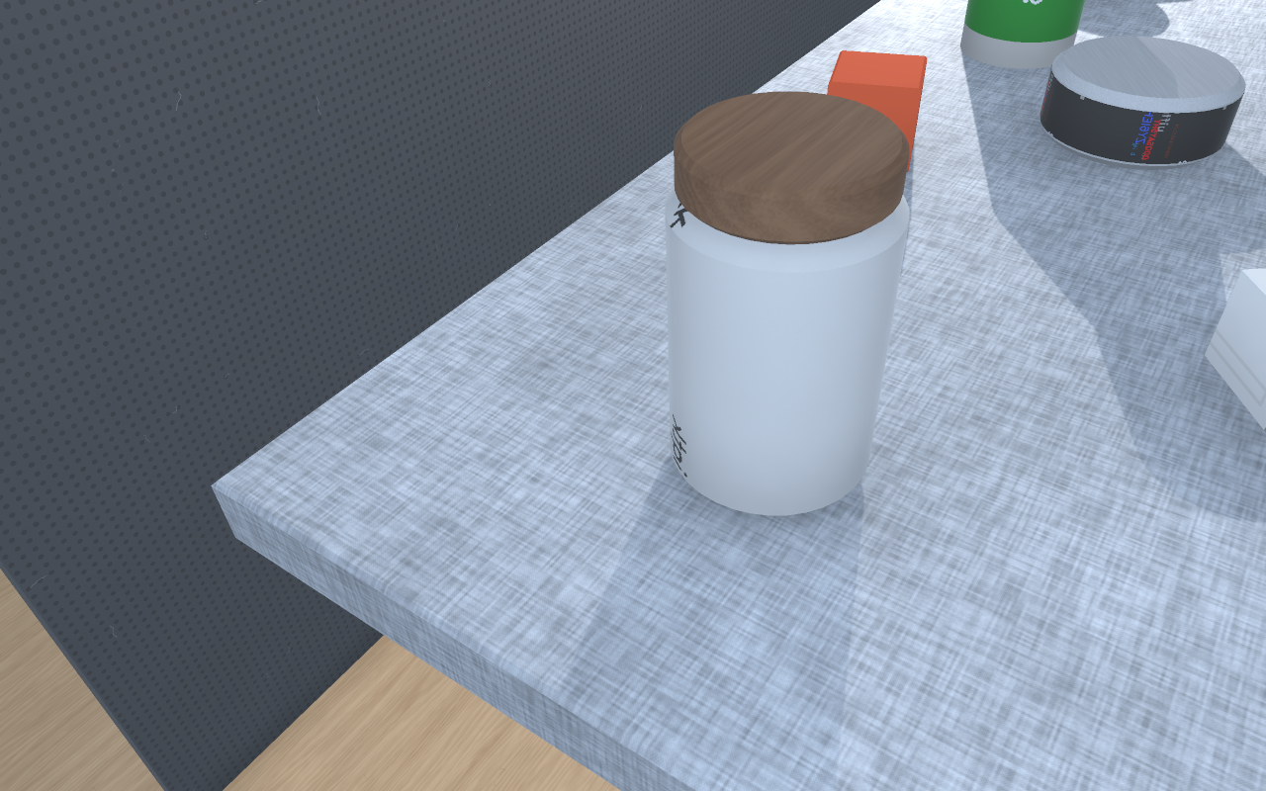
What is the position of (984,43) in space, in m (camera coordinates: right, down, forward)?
(0.202, -0.203, 0.547)

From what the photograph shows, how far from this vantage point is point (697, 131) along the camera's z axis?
0.805ft

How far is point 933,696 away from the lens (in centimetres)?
24.4

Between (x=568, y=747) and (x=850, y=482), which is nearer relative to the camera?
(x=568, y=747)

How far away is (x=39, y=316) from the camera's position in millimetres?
609

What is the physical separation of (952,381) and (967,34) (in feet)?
1.027

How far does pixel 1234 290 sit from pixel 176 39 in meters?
0.615

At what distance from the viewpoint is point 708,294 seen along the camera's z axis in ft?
0.800

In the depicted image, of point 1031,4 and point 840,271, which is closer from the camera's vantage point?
point 840,271

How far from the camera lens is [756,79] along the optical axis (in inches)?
51.39

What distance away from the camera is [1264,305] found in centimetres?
30.9

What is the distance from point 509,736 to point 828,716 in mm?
764

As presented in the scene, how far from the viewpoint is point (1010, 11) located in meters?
0.528

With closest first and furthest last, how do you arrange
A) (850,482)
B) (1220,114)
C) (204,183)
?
(850,482) < (1220,114) < (204,183)

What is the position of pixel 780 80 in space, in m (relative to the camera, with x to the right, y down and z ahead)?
(0.085, -0.181, 0.546)

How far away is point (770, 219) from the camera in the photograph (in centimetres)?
22.4

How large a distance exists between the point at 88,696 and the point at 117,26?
72.5cm

